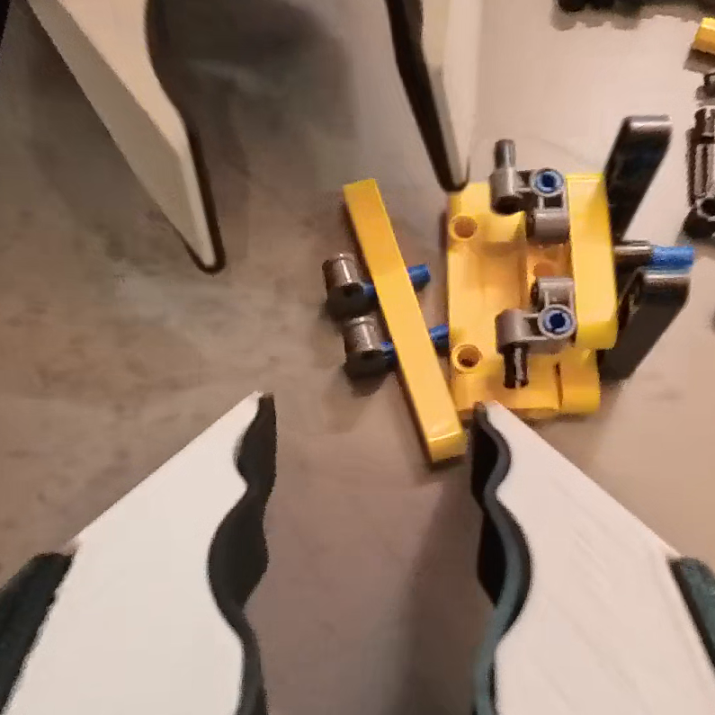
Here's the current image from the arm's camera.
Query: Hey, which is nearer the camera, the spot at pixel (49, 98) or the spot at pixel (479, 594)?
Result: The spot at pixel (479, 594).
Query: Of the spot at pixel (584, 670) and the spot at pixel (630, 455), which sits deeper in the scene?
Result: The spot at pixel (630, 455).
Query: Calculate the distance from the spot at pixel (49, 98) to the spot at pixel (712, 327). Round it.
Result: 0.18m.
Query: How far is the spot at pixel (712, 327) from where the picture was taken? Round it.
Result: 0.17m.
